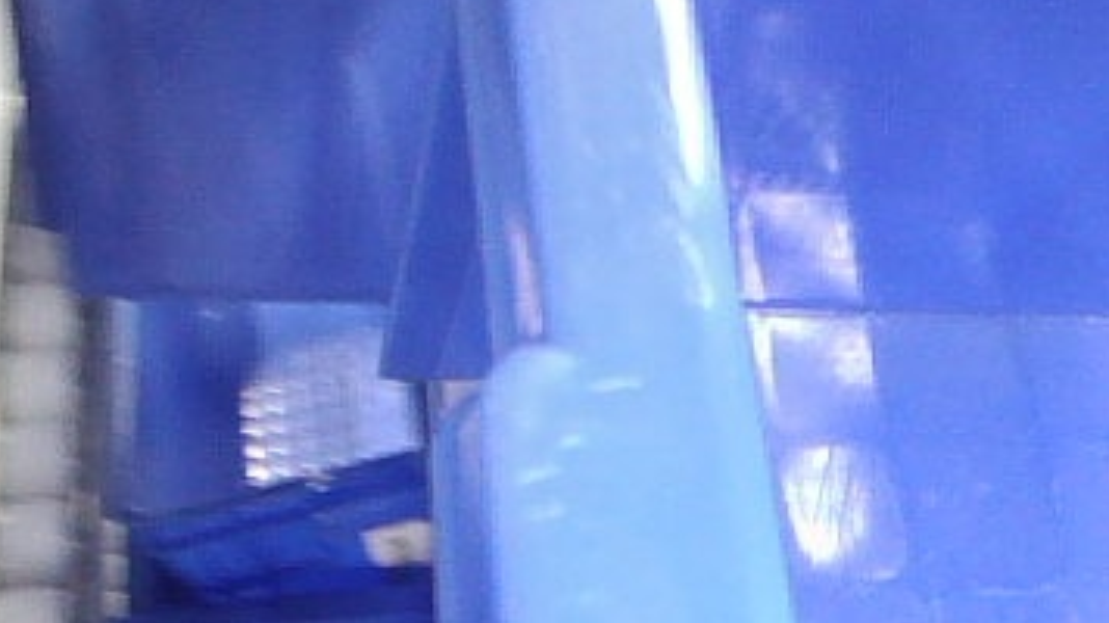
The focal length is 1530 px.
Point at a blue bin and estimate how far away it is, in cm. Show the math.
Location: (232, 20)
Edges: (23, 66), (440, 66)
Size in pixels = 440 - 23 = 417 px
True size ~ 11.9 cm
Depth = focal length * true size / size in pixels = 1530 * 11.9 / 417 = 43.7 cm
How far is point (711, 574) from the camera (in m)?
0.108
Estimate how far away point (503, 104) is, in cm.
13.2
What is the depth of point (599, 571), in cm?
10.7
